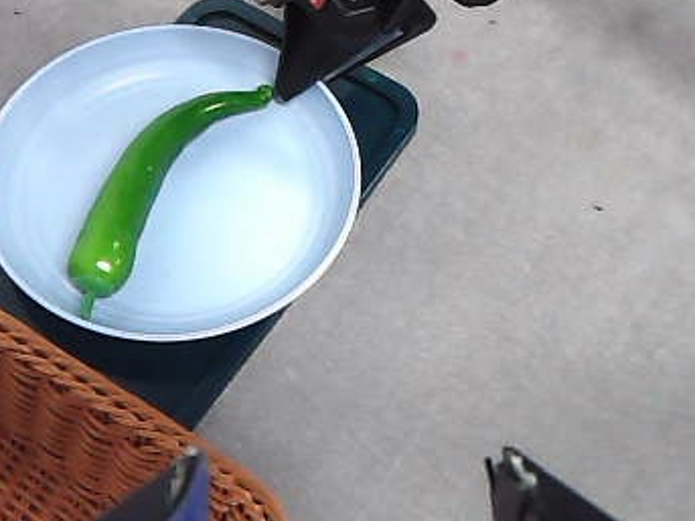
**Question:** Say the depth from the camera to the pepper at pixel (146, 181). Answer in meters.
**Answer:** 0.493

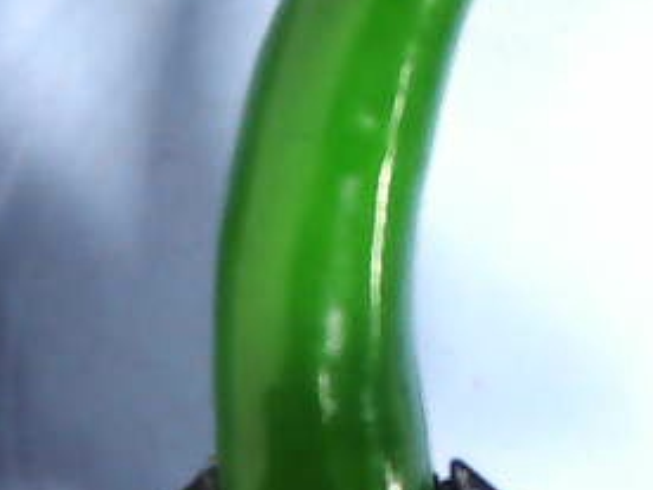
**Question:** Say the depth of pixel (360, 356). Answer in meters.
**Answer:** 0.117

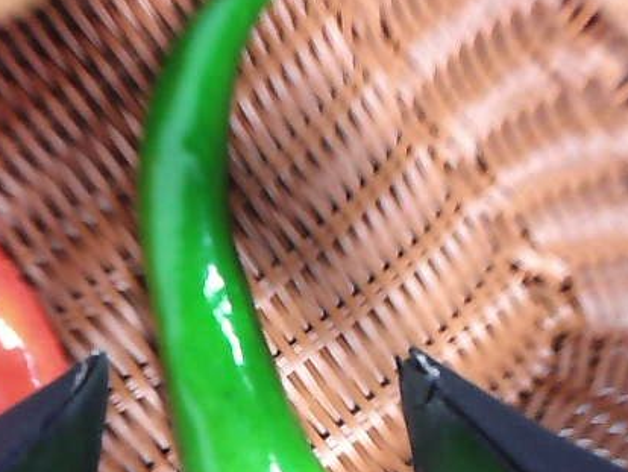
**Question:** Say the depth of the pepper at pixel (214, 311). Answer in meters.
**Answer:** 0.150

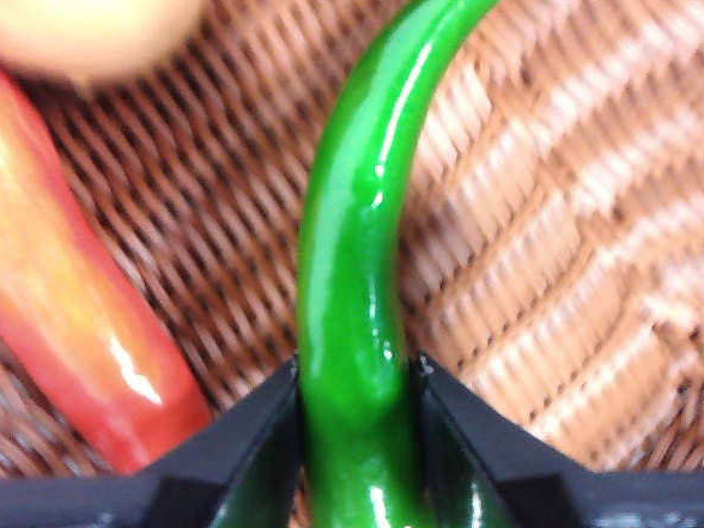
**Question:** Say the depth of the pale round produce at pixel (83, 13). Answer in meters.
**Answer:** 0.103

